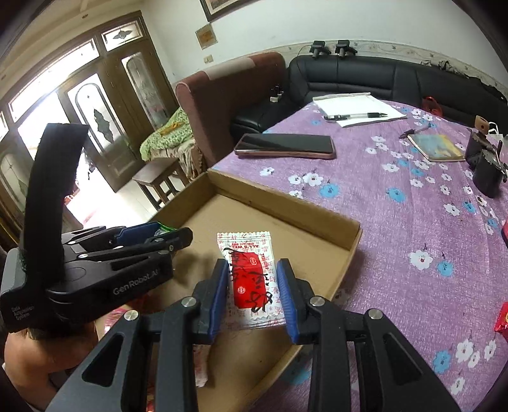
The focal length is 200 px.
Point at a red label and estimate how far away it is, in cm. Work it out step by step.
Position in the image: (249, 288)
Edge pixels: (232, 282), (265, 279)
Size in the image = sqrt((265 - 232)**2 + (282 - 279)**2) = 33 px
Actual size ~ 1.9 cm
Depth = focal length * actual size / size in the image = 200 * 1.9 / 33 = 11.5 cm
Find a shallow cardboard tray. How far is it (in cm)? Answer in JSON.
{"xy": [318, 239], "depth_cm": 18.2}
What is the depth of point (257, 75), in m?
1.203
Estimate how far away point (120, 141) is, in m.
2.276
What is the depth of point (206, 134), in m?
1.172
